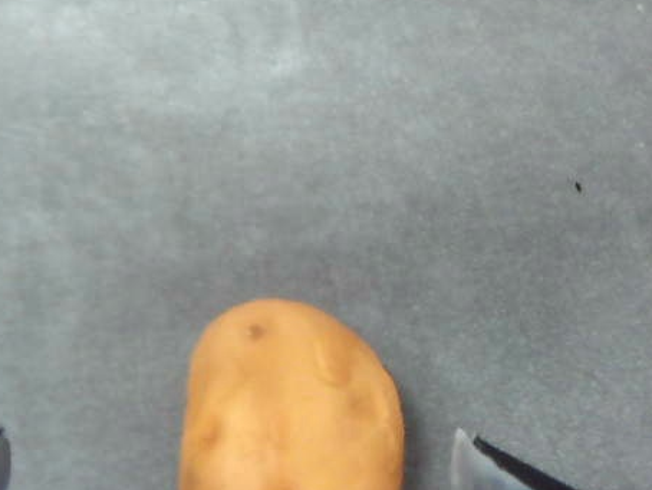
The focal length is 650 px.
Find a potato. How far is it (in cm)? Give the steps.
Pixel: (290, 460)
Endpoints: (180, 462), (403, 470)
Apparent size = √((403 − 180)² + (470 − 462)²) = 223 px
Physical size ≈ 5.7 cm
Depth = focal length × physical size / apparent size = 650 × 5.7 / 223 = 16.6 cm
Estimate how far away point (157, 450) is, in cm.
21.3
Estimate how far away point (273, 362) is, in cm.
16.6
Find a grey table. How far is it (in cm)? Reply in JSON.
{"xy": [206, 151], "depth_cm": 25.2}
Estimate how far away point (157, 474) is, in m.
0.21
